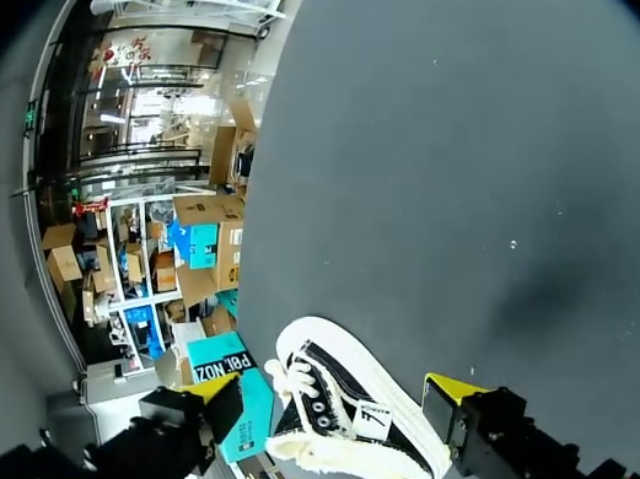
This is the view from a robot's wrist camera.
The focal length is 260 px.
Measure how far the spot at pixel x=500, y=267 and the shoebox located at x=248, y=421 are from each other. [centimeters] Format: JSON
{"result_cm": 59.3}

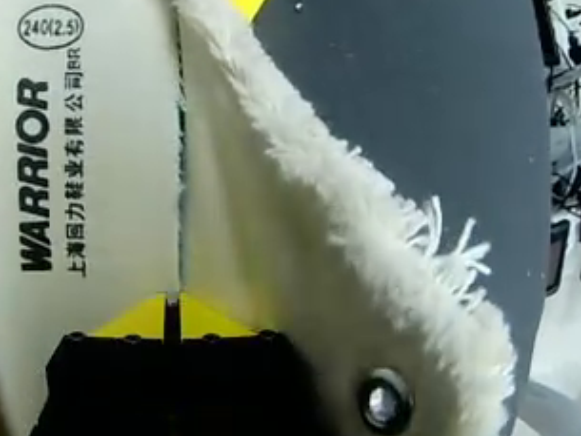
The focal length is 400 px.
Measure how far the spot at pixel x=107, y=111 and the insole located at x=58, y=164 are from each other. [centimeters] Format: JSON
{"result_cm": 1.8}

